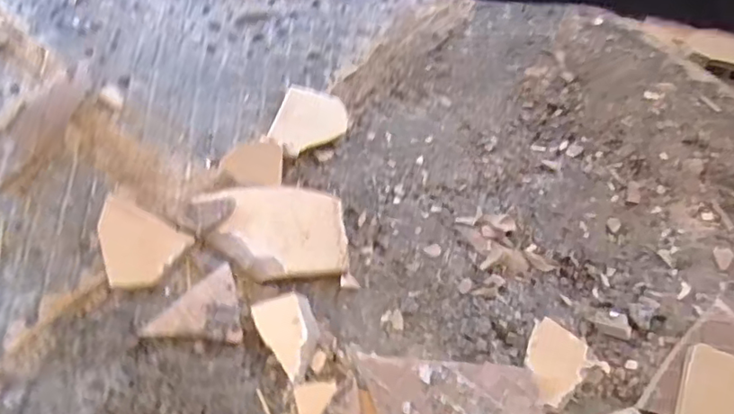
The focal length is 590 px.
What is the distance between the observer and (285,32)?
64.0cm

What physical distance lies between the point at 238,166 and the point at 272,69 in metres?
0.128

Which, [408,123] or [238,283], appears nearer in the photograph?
[238,283]

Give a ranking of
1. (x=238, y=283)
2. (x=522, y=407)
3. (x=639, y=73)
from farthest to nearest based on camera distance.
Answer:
(x=639, y=73) → (x=238, y=283) → (x=522, y=407)

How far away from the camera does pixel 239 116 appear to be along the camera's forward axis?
1.931 feet

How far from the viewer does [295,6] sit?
656 mm

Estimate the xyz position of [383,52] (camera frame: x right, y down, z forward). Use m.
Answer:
(0.018, -0.165, 0.629)

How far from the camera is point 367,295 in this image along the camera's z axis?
0.515 metres

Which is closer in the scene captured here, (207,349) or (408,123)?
(207,349)

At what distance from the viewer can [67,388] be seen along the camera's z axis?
1.551 feet

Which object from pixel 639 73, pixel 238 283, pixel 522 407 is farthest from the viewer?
pixel 639 73

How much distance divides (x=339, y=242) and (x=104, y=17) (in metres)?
0.374

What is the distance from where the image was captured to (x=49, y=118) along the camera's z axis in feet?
1.878

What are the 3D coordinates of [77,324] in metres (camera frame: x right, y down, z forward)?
(-0.243, 0.099, 0.496)

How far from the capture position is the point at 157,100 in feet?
1.961

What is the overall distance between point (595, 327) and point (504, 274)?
3.45 inches

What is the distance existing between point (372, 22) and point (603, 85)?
0.255m

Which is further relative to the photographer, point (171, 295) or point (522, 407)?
point (171, 295)

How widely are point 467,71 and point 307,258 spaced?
26.9 cm

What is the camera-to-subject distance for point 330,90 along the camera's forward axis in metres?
0.607

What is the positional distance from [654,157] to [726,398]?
9.14 inches

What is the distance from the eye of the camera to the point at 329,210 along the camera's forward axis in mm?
528

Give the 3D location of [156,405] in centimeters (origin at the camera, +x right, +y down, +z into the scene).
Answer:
(-16.6, 15.7, 46.7)
